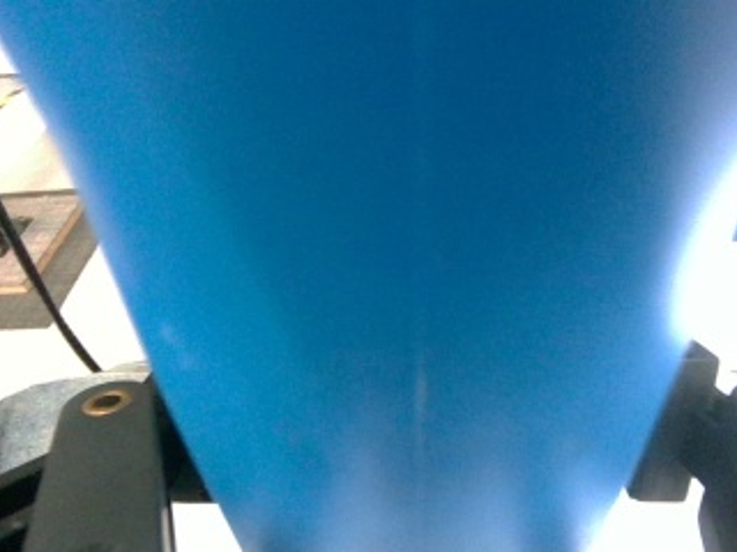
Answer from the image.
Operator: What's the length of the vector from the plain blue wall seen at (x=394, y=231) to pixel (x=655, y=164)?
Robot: Around 0.8 inches
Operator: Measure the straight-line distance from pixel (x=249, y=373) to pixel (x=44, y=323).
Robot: Around 54.7 inches
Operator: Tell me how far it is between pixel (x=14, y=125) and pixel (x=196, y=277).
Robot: Around 101.1 inches
